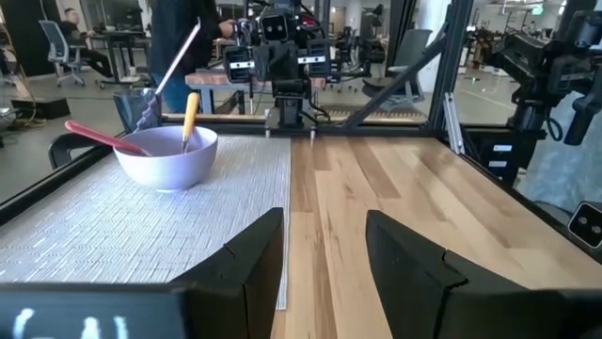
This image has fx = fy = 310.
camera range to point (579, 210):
37 cm
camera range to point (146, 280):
31 cm
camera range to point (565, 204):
249 cm
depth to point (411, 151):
67 cm
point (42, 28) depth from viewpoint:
382 cm
